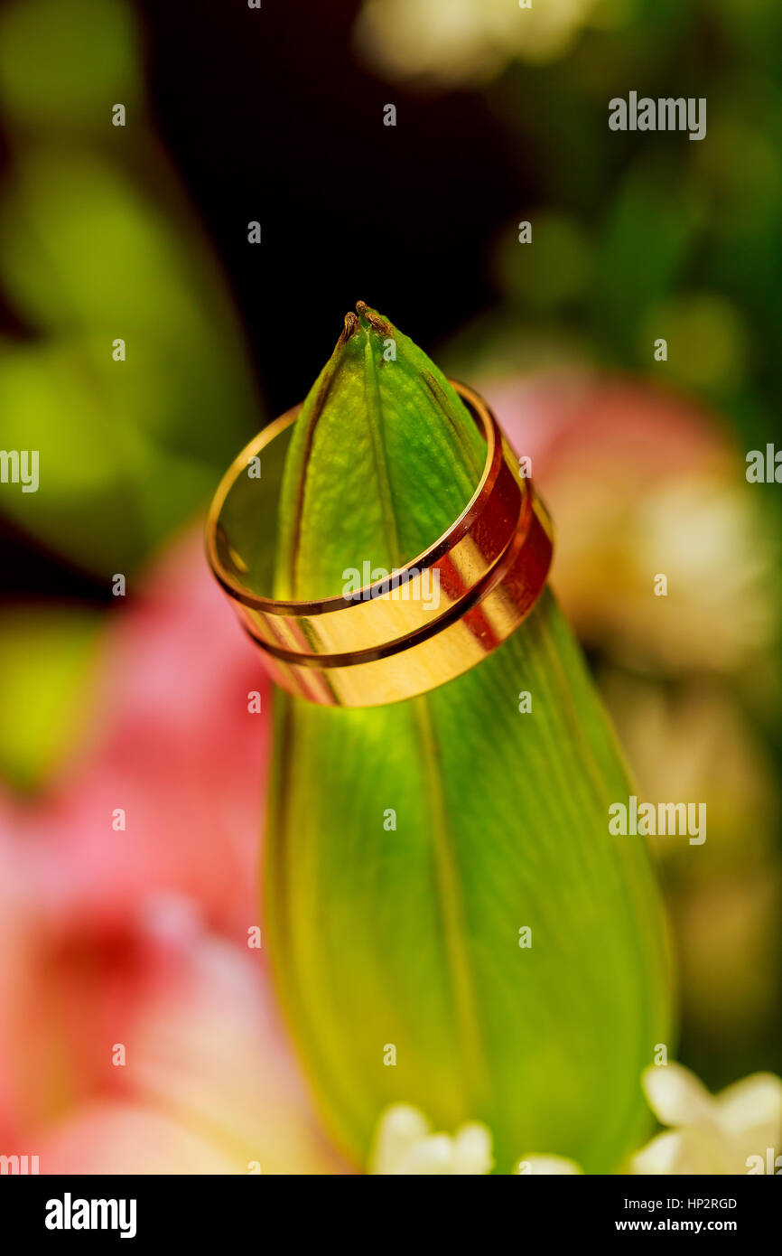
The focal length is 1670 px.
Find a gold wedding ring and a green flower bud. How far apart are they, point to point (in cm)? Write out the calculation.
Gold wedding ring: pixel (399, 601), depth ≈ 9.7 cm
Green flower bud: pixel (453, 825), depth ≈ 10.8 cm
Difference across the image ≈ 1.5 cm
Depth difference = 10.8 − 9.7 = 1.1 cm
Straight-line distance = √(difference across the image² + depth difference²) = √(1.5² + 1.1²) = 1.9 cm
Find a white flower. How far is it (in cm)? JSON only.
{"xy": [427, 1146], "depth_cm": 11.1}
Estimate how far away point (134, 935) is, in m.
0.14
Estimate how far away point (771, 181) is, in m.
0.14
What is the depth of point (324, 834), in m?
0.11
